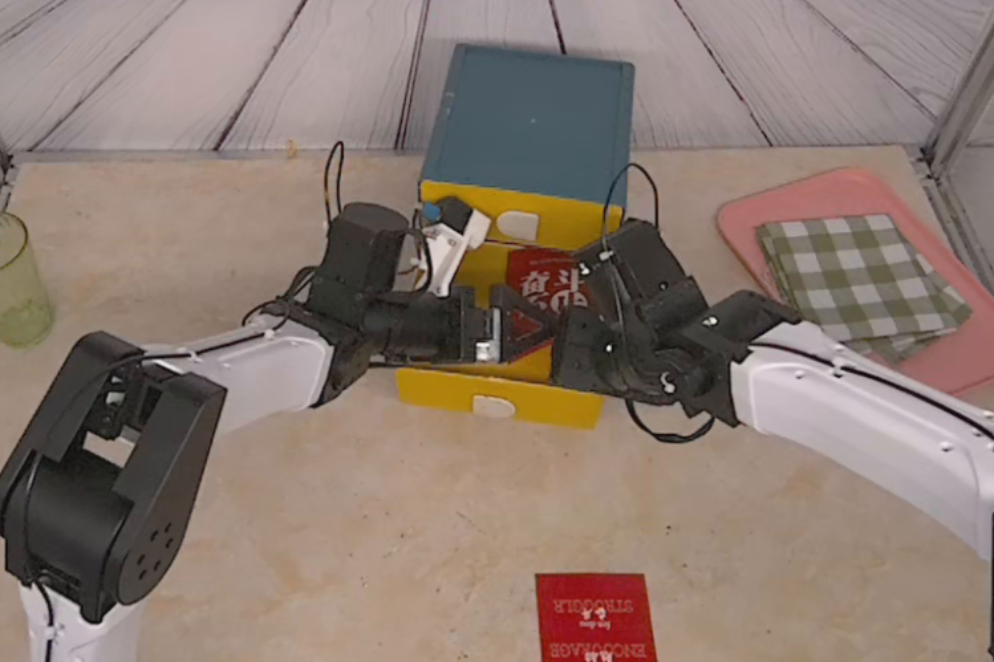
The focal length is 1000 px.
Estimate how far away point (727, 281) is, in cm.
111.8
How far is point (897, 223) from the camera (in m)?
1.148
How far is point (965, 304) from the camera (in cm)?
107.2
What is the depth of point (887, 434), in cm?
53.7
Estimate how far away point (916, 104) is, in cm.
122.6
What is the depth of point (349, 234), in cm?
78.6
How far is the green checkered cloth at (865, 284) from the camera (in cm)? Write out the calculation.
Edge pixels: (807, 216), (923, 351)
Real size ~ 18.9 cm
Size in pixels = sqrt((923 - 807)**2 + (351 - 216)**2) = 178 px
Distance from the camera = focal length * real size / size in pixels = 1000 * 18.9 / 178 = 106.2 cm
